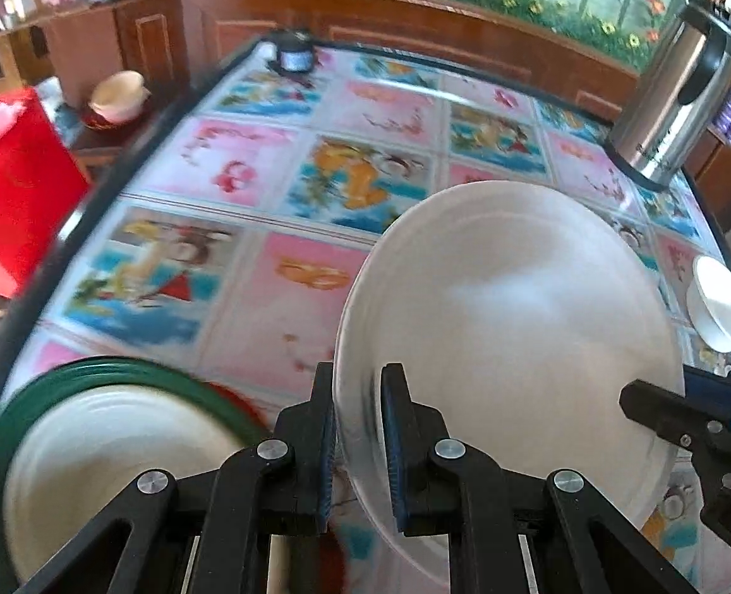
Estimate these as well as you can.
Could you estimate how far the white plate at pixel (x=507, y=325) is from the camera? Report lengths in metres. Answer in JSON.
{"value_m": 0.160}

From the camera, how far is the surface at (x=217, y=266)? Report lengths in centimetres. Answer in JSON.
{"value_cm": 28.6}

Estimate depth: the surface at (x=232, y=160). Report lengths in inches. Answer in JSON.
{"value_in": 14.0}

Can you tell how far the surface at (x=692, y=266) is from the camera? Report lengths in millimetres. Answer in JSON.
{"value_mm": 378}

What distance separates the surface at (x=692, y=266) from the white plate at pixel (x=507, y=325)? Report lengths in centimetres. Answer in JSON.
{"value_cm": 43.3}

